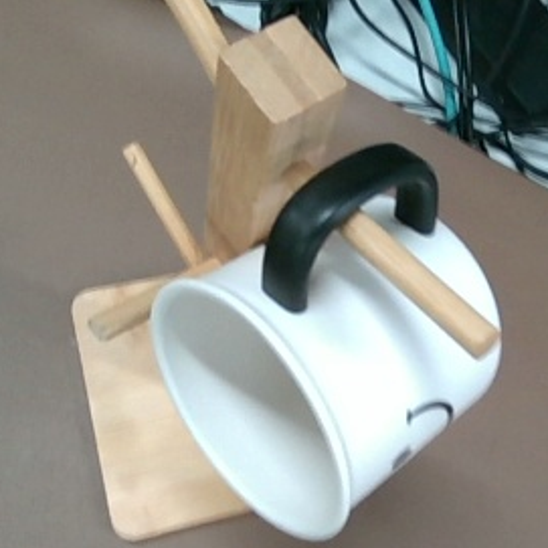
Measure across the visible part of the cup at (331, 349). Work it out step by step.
Actual size ≈ 12.2 cm
Edge pixels: (201, 446), (466, 250)
Apparent size = √((466 - 201)² + (446 - 250)²) = 330 px
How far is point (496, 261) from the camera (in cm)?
59.2
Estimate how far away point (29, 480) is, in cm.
47.0
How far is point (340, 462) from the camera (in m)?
0.22
